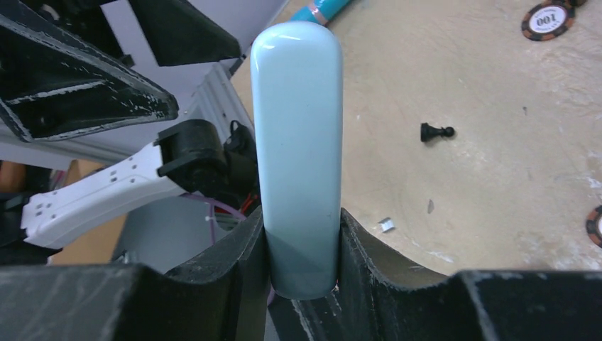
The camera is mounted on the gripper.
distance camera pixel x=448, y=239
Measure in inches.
About 11.9 inches
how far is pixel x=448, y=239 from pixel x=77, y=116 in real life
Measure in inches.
About 12.3 inches
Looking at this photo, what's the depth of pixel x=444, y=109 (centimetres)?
About 33.2 centimetres
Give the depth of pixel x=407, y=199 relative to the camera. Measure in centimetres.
About 33.7 centimetres
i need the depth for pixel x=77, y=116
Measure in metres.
About 0.167 metres
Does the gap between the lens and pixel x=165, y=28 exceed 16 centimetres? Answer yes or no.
Yes
